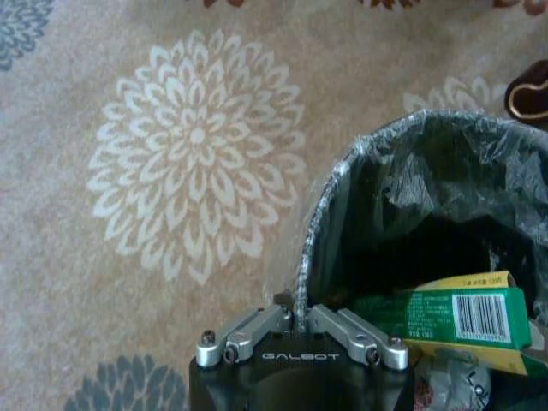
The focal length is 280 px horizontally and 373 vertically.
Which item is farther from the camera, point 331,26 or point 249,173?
point 331,26

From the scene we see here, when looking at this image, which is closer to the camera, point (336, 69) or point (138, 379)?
point (138, 379)

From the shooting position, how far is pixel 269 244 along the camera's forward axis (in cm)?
55.6

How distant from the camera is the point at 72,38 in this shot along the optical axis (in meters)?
0.758

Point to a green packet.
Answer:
[445, 312]

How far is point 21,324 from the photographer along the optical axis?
1.780ft

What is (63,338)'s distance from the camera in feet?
1.738

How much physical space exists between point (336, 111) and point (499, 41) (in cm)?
42.1

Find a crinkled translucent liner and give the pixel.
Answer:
(411, 180)

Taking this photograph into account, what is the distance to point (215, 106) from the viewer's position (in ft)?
2.195

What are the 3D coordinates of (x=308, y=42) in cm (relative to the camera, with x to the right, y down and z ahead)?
(8.0, -31.8, 70.6)

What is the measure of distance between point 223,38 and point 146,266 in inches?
18.57

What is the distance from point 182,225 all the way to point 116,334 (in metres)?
0.197

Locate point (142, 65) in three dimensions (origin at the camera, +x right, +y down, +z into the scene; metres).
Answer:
(-0.350, -0.279, 0.719)

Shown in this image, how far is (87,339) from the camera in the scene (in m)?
0.527

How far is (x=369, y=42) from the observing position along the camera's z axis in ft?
2.267

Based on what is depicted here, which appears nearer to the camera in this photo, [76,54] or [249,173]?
[249,173]

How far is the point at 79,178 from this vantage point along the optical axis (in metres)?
0.631

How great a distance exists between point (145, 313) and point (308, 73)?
539 mm
